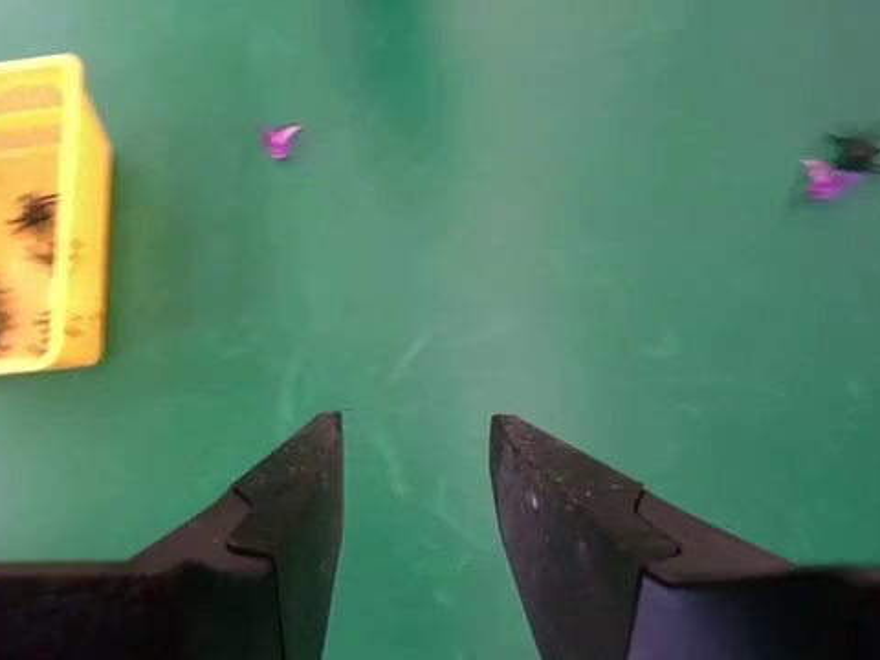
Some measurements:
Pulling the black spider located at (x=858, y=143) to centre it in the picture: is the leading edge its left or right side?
left

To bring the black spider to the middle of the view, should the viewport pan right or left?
right

